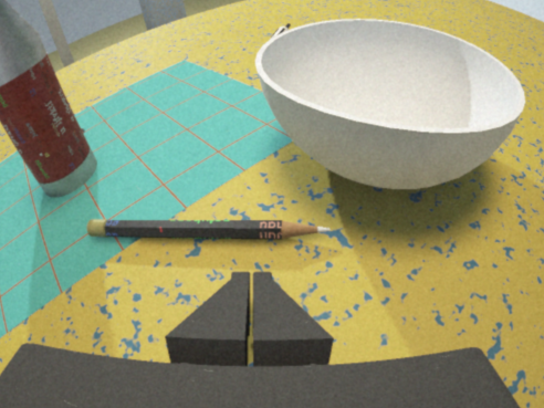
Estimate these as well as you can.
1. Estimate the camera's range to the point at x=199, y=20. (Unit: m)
0.513 meters
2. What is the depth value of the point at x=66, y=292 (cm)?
16.2 centimeters
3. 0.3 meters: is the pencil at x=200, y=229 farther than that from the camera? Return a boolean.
False
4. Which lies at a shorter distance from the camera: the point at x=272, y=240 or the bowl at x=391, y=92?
The point at x=272, y=240
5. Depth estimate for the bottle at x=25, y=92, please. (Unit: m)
0.163 meters
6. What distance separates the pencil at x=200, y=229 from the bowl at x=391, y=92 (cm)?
18.1 centimeters
